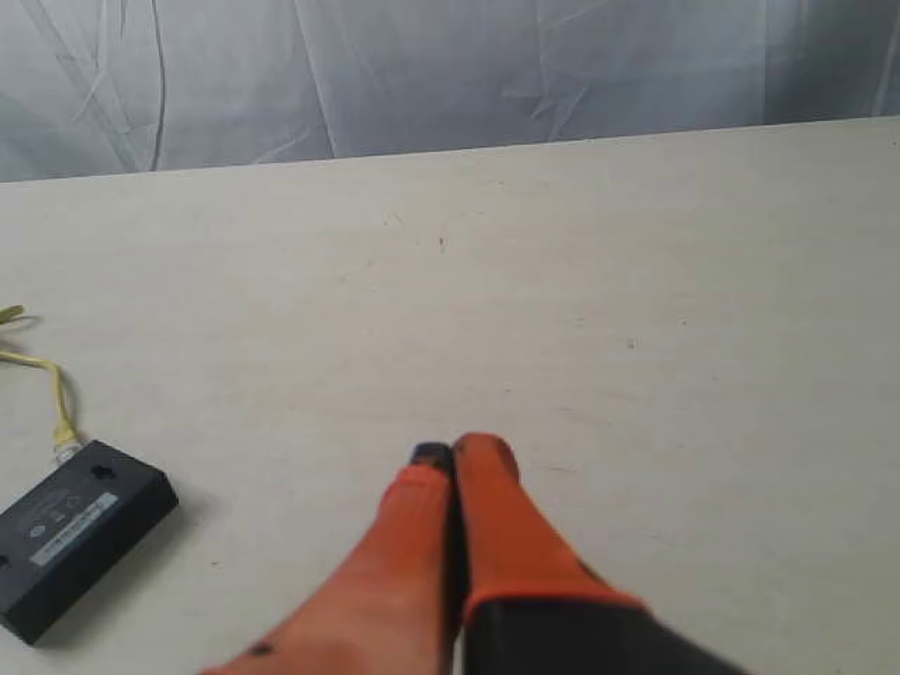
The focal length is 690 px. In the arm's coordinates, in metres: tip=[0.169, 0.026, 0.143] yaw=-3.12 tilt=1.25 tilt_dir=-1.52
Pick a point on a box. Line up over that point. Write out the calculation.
Box: at (78, 537)
Spot straight below the gripper: below the picture
Offset right in the picture ≈ -0.181 m
Offset up in the picture ≈ 0.109 m
Picture right, in the arm's axes = (cos(yaw), sin(yaw)) = (cos(-3.12), sin(-3.12)) = (-1.000, -0.022)
Picture up, in the arm's axes = (-sin(yaw), cos(yaw)) = (0.022, -1.000)
Move = offset right × picture right + offset up × picture up = -0.181 × (-1.000, -0.022) + 0.109 × (0.022, -1.000) = (0.183, -0.105) m
Goal = tip + move = (0.169, 0.026) + (0.183, -0.105) = (0.352, -0.079) m
Distance to move = √(0.183² + (-0.105)²) = 0.211 m
Lined up before the move (within 0.02 m)? 0.211 ≥ 0.02, so no
